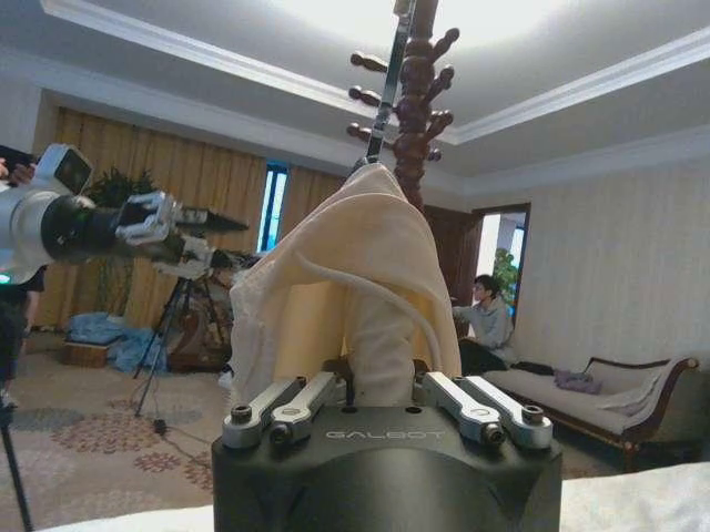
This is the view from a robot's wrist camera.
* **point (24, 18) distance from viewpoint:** 3.06 metres
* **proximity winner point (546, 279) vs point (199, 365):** point (199, 365)
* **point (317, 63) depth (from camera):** 3.34 metres
